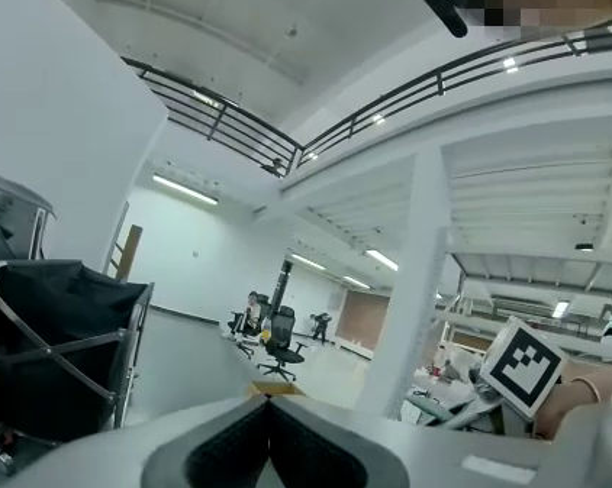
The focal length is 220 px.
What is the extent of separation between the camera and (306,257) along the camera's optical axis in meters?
5.175

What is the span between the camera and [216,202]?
3700 millimetres

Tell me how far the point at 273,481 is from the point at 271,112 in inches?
283.11

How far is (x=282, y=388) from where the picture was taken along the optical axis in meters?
1.463

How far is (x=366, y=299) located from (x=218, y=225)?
381.4 centimetres

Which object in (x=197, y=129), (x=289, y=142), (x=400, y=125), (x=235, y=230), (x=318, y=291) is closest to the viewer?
(x=400, y=125)

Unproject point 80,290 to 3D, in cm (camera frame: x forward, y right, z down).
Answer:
(85.6, -129.7, 20.5)

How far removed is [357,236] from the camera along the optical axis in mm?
4554

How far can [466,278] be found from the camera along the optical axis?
1651mm

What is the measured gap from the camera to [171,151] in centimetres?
275.2

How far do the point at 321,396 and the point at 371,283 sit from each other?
320.6cm

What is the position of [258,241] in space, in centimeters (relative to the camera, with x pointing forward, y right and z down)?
(467.1, -100.5, -7.9)

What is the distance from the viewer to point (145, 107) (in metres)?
1.255

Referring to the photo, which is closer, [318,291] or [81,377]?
[81,377]

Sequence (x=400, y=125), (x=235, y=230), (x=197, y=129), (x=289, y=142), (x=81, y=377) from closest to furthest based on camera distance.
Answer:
(x=81, y=377), (x=400, y=125), (x=197, y=129), (x=289, y=142), (x=235, y=230)

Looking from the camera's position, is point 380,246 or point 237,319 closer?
point 237,319

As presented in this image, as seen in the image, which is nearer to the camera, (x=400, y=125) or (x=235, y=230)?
(x=400, y=125)

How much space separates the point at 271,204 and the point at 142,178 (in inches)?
96.96

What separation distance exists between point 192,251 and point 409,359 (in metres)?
3.913

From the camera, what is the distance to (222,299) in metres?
4.090

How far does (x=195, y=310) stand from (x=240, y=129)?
3452 millimetres

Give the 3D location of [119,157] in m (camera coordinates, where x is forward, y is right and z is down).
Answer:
(1.136, -1.183, -0.644)

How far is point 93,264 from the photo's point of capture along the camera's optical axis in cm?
100.0
